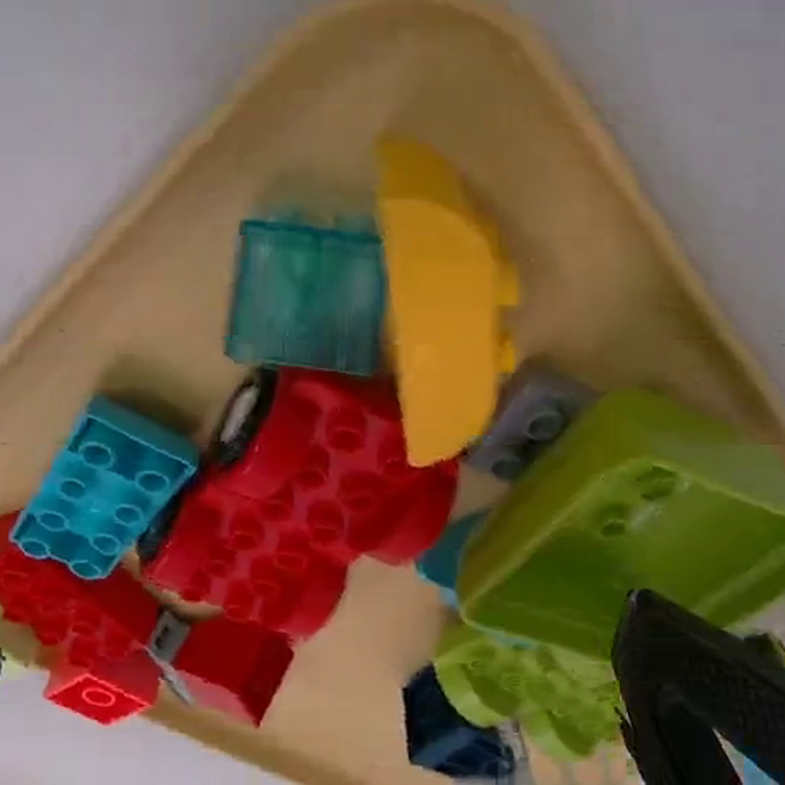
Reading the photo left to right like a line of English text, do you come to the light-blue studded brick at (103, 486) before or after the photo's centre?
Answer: before
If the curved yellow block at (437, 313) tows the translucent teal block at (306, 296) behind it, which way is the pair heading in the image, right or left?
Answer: right
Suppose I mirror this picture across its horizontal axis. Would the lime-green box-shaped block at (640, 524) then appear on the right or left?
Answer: right
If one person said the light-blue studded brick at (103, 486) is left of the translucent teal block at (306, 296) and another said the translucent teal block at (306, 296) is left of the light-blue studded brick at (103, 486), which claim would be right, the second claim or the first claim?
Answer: the first claim
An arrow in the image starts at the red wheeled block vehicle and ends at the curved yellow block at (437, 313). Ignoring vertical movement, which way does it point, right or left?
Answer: right
